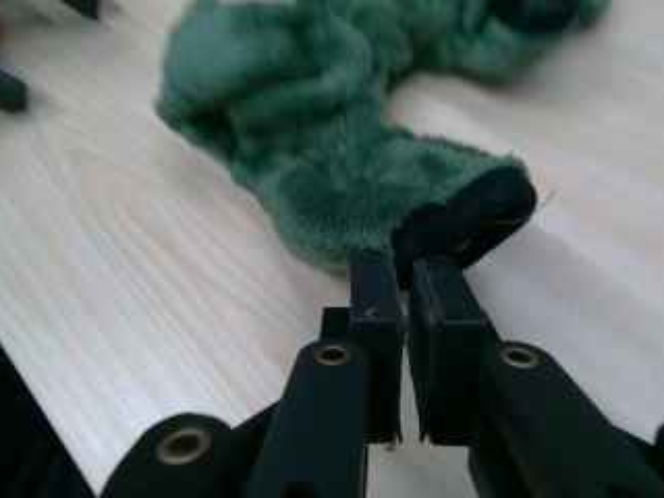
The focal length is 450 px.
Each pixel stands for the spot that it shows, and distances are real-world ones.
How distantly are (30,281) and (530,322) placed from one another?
7.78 inches

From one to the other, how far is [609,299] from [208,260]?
0.485ft

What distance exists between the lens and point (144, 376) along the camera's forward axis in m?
0.16

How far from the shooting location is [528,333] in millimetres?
147

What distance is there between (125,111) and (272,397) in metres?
0.17

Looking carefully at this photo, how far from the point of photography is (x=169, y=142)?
8.72 inches

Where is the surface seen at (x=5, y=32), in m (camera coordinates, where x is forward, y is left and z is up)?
(0.301, 0.211, 0.141)

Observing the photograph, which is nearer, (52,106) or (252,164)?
(252,164)

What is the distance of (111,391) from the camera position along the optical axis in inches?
6.37

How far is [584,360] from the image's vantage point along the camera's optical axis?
0.14 metres

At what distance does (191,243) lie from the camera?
18.8 cm

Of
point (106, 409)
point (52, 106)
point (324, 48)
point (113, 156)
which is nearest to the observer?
point (106, 409)

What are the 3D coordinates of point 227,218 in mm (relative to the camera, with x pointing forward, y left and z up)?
(192, 44, 13)

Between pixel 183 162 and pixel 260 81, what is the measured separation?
0.206 feet

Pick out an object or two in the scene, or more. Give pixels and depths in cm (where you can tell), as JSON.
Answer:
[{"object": "garment", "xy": [330, 156]}, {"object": "black cuff", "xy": [469, 216], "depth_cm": 11.4}]

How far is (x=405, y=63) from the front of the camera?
0.21m

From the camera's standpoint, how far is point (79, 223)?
0.670 feet

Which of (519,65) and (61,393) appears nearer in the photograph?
(61,393)
